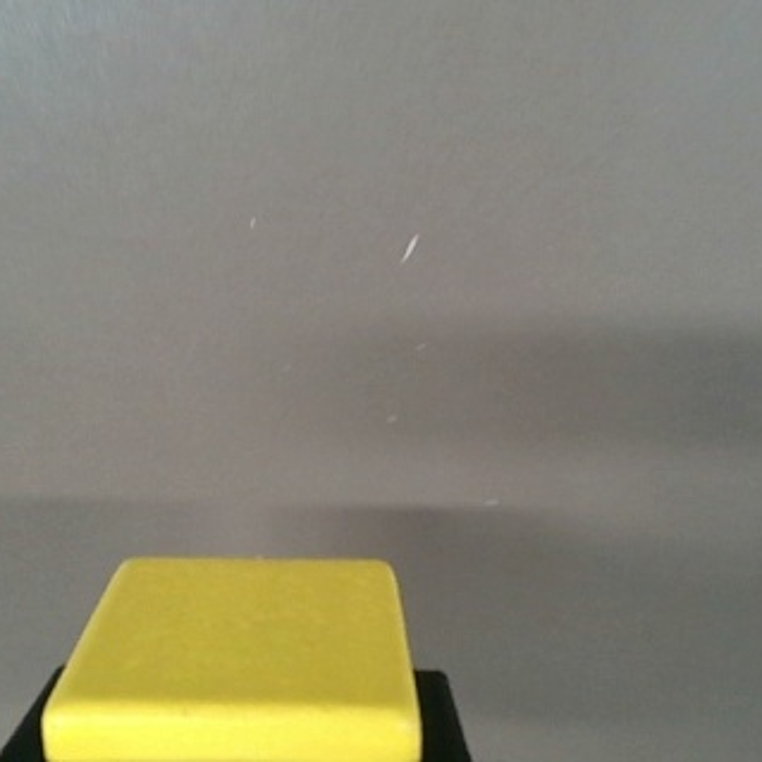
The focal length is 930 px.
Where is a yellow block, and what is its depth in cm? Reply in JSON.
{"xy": [232, 722], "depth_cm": 12.6}
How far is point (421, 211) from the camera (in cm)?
22.6
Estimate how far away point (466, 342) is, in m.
0.233
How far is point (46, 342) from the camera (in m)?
0.238
